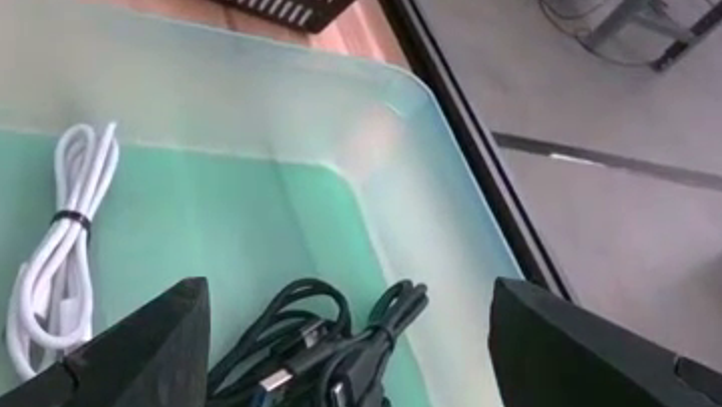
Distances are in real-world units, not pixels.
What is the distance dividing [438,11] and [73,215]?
2506 millimetres

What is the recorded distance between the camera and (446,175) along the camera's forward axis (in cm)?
30.7

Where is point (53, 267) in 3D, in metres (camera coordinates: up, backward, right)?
(-0.022, -0.216, -0.106)

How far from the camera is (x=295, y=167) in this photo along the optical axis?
1.109ft

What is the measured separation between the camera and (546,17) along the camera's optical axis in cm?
309.4

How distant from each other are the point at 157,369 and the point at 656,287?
230.4 cm

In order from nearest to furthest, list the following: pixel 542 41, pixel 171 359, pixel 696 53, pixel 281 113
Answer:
pixel 171 359, pixel 281 113, pixel 542 41, pixel 696 53

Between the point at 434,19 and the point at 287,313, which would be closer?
the point at 287,313

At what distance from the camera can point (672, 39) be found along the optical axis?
3297 millimetres

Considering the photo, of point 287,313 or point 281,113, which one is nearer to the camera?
point 287,313

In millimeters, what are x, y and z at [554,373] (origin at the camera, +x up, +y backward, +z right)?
(-22, -86, 24)

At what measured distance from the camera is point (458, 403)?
297mm

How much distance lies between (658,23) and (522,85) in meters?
1.097

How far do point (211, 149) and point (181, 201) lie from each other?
4.0cm

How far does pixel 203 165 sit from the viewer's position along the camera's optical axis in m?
0.305

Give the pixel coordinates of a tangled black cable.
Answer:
[325, 369]

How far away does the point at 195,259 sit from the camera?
0.272 meters

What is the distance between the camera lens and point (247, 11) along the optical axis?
0.395 m

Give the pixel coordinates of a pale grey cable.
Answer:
(67, 253)
